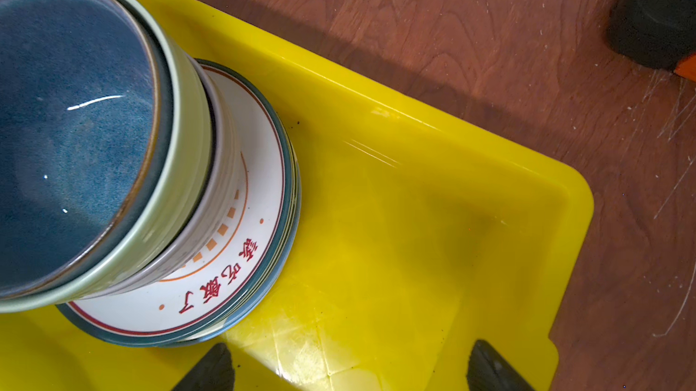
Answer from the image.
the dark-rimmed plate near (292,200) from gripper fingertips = 14.0 cm
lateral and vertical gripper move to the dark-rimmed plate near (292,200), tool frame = 3.8 cm to the left / 2.4 cm down
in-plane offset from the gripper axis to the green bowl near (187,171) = 7.5 cm to the left / 2.5 cm up
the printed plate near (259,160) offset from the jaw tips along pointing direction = 15.3 cm
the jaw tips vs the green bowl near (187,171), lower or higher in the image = lower
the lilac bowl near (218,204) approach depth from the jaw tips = 9.6 cm
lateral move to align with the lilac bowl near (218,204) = 7.4 cm to the left
